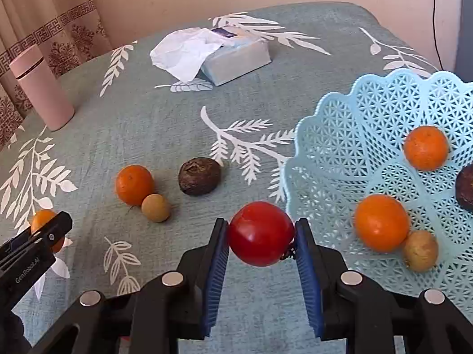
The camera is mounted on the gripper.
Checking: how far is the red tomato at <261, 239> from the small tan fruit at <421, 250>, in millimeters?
About 111 mm apart.
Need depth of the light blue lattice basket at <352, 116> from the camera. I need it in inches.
Roughly 9 in from the viewpoint.
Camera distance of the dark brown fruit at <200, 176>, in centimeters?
It's 24 cm away.
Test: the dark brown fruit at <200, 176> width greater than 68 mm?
No
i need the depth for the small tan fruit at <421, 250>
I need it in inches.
Somewhere near 6 in.
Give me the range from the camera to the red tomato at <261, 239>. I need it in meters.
0.11 m, roughly.
